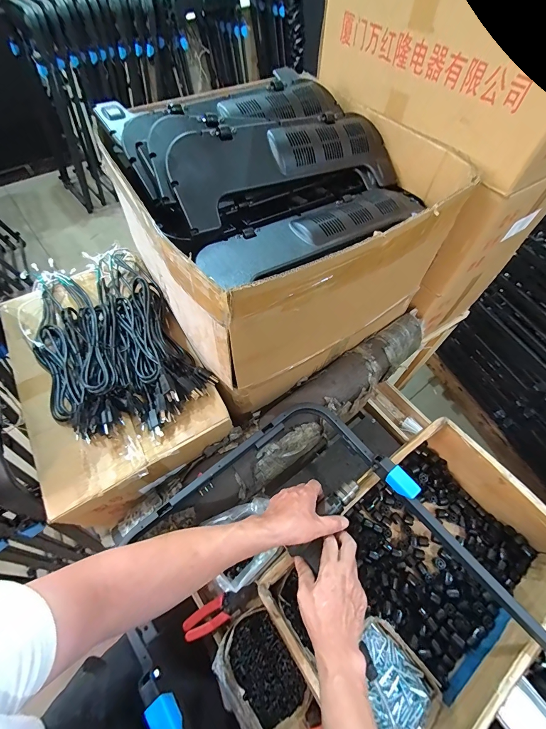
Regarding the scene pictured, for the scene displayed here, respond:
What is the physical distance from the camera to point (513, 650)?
51.3 cm

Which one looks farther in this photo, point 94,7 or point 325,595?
point 94,7

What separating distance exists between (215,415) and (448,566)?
600mm

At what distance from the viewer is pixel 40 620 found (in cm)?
27.8

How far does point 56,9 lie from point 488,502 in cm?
258.8

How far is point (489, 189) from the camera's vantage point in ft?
1.87

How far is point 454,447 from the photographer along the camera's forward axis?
0.68 meters

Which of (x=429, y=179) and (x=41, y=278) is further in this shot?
(x=41, y=278)

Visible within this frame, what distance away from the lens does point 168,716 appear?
15.56 inches

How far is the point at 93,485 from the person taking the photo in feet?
1.75

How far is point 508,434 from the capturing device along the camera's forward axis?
4.578 feet

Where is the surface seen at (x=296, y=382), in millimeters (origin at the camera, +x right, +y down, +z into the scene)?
(56, 42, 734)

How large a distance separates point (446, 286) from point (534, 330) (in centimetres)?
73.8

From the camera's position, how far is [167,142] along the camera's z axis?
513 millimetres

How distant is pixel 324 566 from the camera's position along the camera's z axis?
483mm

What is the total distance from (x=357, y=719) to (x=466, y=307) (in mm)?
1048

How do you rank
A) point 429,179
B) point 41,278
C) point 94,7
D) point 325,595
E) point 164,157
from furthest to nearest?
point 94,7, point 41,278, point 429,179, point 164,157, point 325,595

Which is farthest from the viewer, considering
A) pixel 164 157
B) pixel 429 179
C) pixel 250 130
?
pixel 429 179

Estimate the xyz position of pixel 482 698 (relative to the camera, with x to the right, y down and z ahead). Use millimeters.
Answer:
(321, 511, 475)

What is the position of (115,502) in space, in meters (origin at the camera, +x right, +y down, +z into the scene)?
(-0.300, 0.263, 0.590)

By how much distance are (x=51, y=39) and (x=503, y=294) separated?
2518mm

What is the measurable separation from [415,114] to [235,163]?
37.7 cm

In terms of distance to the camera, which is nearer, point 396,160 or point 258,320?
point 258,320
